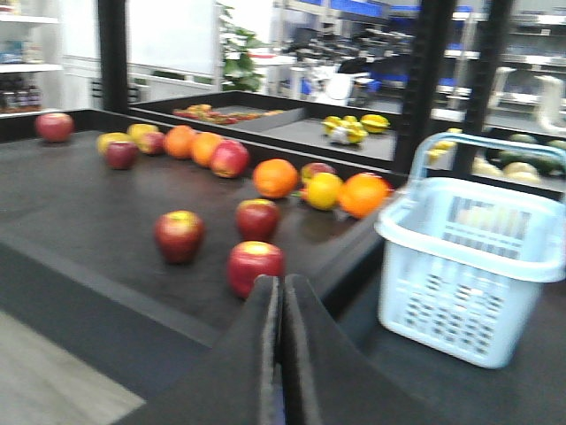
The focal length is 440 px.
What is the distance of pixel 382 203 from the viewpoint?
0.830 m

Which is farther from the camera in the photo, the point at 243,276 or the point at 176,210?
the point at 176,210

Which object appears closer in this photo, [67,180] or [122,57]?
[67,180]

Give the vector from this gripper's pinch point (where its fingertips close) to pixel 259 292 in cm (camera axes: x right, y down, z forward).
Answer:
(-0.5, -0.8, -1.5)

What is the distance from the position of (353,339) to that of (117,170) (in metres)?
0.826

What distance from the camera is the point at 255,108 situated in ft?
7.121

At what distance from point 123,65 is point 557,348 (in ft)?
4.799

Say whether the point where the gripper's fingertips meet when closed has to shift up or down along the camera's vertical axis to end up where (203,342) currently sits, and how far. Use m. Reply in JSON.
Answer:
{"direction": "down", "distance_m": 0.105}

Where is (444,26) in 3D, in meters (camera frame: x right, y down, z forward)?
(0.348, -0.369, 0.932)

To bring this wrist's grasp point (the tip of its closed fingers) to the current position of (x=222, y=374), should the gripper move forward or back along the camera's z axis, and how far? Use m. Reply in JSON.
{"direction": "back", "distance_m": 0.049}

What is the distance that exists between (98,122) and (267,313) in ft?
5.236

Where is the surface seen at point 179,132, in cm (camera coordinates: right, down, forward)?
(-28.5, -19.2, 124.5)

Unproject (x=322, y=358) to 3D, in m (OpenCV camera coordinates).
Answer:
(0.007, 0.028, 0.078)

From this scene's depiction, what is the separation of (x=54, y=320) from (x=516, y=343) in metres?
0.587

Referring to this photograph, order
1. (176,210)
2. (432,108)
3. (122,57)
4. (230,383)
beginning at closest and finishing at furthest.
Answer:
(230,383) < (176,210) < (432,108) < (122,57)

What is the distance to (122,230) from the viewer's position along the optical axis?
804 millimetres

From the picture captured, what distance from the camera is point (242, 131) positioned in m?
1.355

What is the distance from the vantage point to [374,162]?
1147mm

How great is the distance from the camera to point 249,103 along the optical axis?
2.193m

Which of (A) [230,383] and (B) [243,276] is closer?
(A) [230,383]

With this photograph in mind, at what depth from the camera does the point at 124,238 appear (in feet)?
2.539

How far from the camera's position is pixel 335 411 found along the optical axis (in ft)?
0.201

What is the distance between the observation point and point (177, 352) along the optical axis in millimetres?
440

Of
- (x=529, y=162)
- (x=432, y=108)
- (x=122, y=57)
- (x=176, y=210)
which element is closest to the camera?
(x=176, y=210)

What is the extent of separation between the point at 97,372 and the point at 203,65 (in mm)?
1819

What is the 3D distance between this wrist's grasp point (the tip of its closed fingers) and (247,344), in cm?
3.9

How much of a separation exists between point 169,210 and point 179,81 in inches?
60.85
